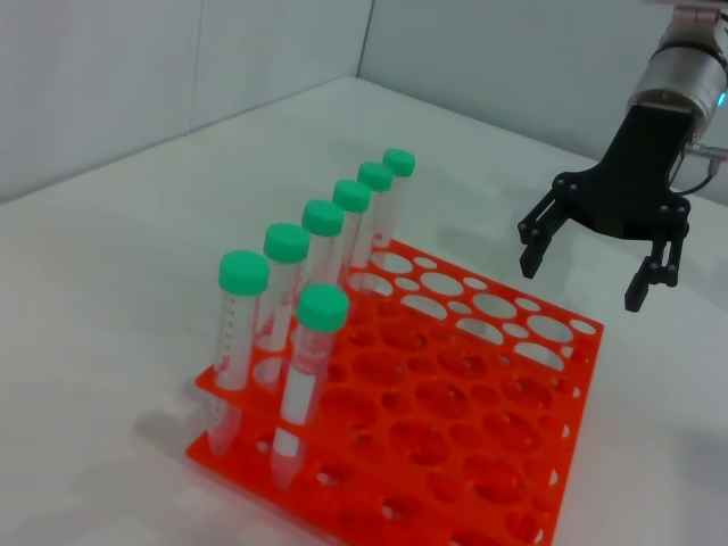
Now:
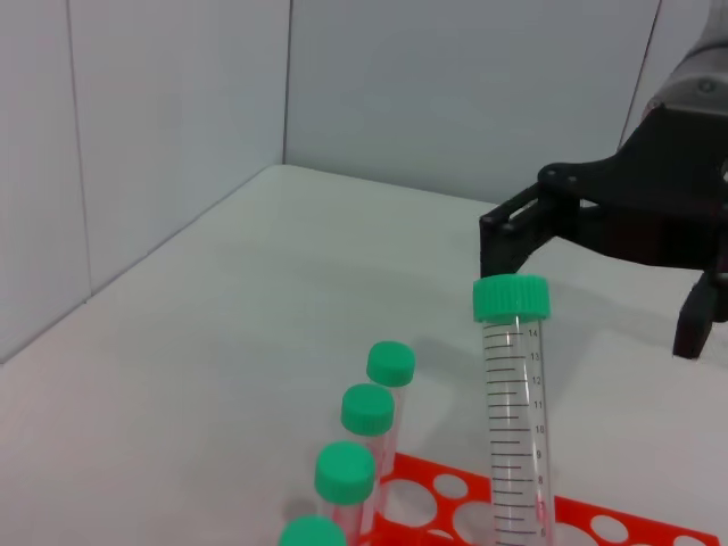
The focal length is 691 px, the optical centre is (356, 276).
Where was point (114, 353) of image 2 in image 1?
[203, 169]
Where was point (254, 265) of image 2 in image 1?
[316, 139]
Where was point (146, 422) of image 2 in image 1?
[221, 211]
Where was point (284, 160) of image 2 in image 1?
[358, 74]
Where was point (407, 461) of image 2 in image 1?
[398, 244]
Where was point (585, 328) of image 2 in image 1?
[572, 230]
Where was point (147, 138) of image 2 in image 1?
[251, 18]
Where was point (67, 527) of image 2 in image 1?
[163, 251]
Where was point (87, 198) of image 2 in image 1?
[201, 52]
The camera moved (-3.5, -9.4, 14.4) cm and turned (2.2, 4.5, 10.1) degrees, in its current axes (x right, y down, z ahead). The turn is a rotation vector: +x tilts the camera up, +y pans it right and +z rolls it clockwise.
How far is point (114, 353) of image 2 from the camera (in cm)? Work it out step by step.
Same point in image 1: (203, 169)
Lens distortion: small
With the camera's turn undone = (203, 169) rotated by (-2.2, -4.5, -10.1) degrees = (132, 228)
Disparity in y = 228 − 353 = -125 px
Pixels from centre = 228 − 276 = -48 px
Depth = (focal length × move down − pixels from centre × move ahead) ÷ disparity = (691 × (-9.4) − (-48) × 14.4) ÷ (-125) = (-6495.4 − (-691.2)) ÷ (-125) = -5804.2 ÷ (-125) = 46.4 cm
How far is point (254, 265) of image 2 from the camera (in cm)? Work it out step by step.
Same point in image 1: (316, 139)
Lens distortion: small
With the camera's turn undone = (316, 139) rotated by (-2.2, -4.5, -10.1) degrees = (241, 179)
Disparity in y = 179 − 265 = -86 px
Pixels from centre = 179 − 276 = -97 px
Depth = (focal length × move down − pixels from centre × move ahead) ÷ disparity = (691 × (-9.4) − (-97) × 14.4) ÷ (-86) = (-6495.4 − (-1396.8)) ÷ (-86) = -5098.6 ÷ (-86) = 59.3 cm
